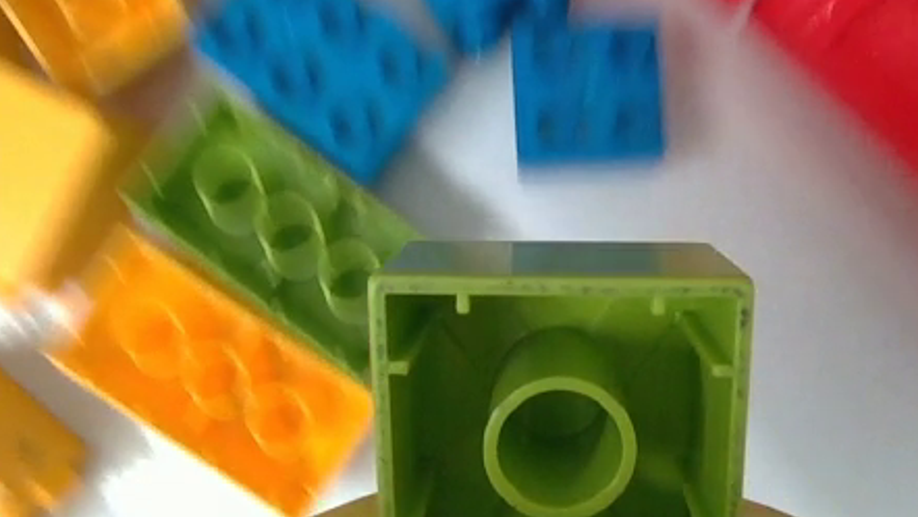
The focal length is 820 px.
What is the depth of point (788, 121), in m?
0.193
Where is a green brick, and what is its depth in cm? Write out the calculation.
Position in the image: (561, 385)
Edges: (381, 496), (738, 496)
Apparent span = 738 − 381 = 357 px
Physical span ≈ 3.1 cm
Depth = focal length × physical span ÷ apparent span = 820 × 3.1 ÷ 357 = 7.1 cm
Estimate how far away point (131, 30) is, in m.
0.169
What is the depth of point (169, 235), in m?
0.168
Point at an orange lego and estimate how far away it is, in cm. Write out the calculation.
Position in the image: (165, 345)
Edges: (91, 297), (343, 462)
Apparent span = √((343 − 91)² + (462 − 297)²) = 301 px
Physical span ≈ 6.3 cm
Depth = focal length × physical span ÷ apparent span = 820 × 6.3 ÷ 301 = 17.2 cm
